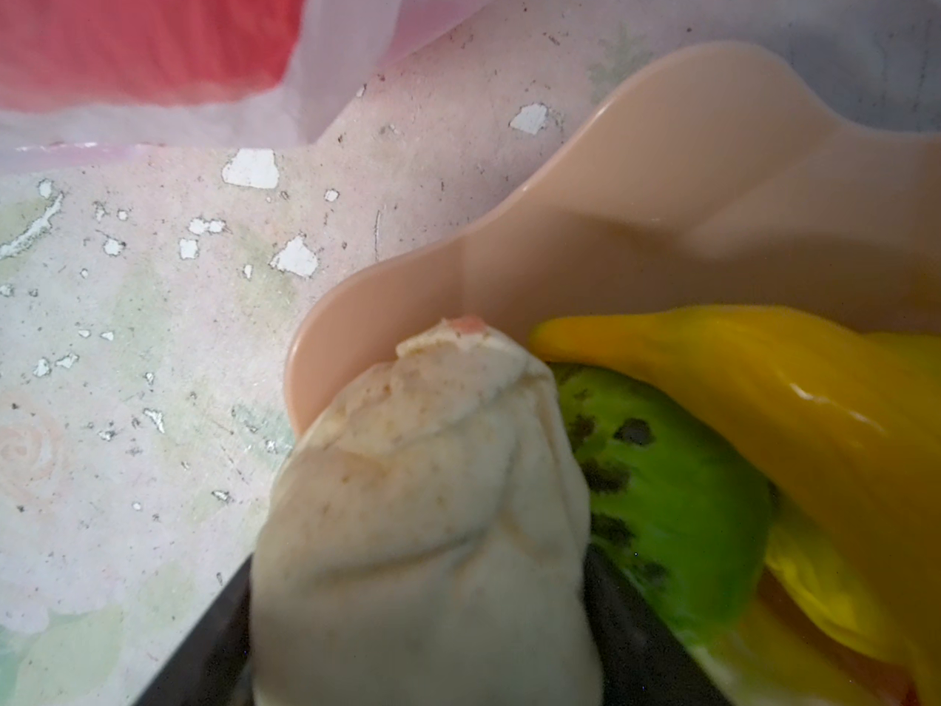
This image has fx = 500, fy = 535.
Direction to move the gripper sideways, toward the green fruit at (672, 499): right.
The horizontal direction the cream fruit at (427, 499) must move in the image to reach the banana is right.
